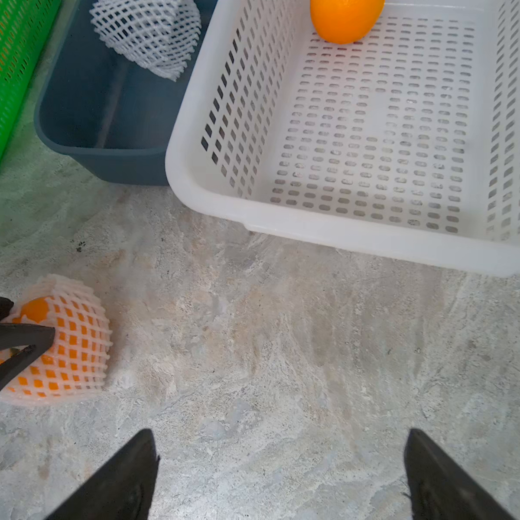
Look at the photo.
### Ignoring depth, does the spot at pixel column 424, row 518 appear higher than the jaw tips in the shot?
no

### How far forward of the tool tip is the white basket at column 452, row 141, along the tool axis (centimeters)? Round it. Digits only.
24

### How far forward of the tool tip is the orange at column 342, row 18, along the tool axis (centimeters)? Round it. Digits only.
30

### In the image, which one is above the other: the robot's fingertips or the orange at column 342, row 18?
the orange at column 342, row 18

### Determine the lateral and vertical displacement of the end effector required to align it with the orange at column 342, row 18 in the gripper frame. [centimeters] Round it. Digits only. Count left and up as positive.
[-6, 17]

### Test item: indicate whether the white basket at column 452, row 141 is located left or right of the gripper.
right

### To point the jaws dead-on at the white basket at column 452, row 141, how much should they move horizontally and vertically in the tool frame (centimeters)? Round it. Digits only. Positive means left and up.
[-16, 7]

